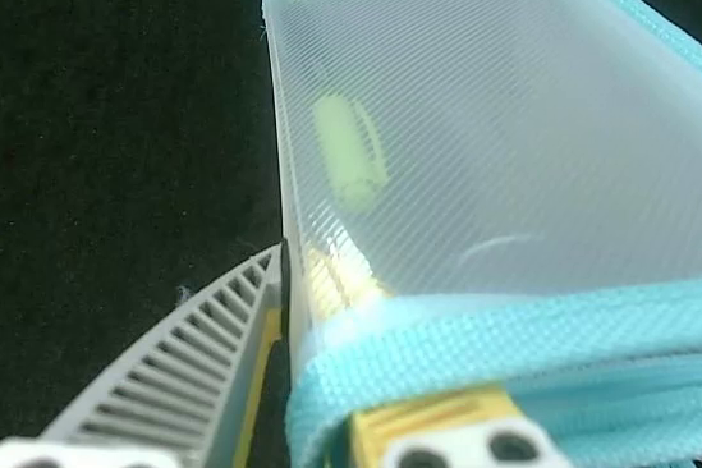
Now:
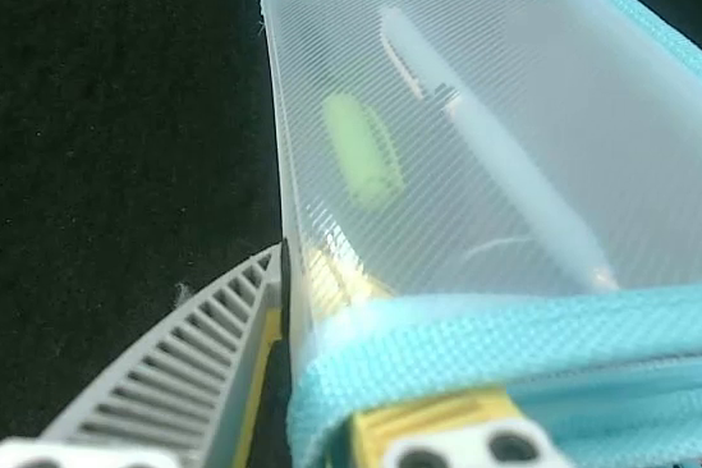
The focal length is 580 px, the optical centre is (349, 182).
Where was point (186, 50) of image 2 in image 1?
[187, 54]
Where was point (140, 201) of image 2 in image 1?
[141, 204]
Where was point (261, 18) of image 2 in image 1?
[263, 23]
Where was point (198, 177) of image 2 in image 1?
[199, 180]
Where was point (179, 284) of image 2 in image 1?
[181, 287]
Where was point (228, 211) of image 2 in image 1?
[229, 215]
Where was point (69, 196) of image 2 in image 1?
[71, 199]
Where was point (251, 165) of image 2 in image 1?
[252, 169]
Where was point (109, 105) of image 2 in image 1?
[111, 109]
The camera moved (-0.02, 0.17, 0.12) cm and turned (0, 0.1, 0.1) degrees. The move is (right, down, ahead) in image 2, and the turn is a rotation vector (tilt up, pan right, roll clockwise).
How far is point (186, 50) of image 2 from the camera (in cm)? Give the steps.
In image 1: (187, 54)
Lens distortion: small
Without the rotation = (187, 54) rotated by (0, -0.1, -0.1) degrees = (186, 54)
Shift in y = 54 - 50 = 4 px, too small to triangulate
Depth ~ 24.7 cm
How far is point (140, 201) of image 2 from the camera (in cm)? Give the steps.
In image 1: (141, 204)
Lens distortion: small
Without the rotation = (141, 204) rotated by (0, -0.1, -0.1) degrees = (140, 204)
Shift in y = 204 - 201 = 3 px, too small to triangulate
Depth ~ 22.5 cm
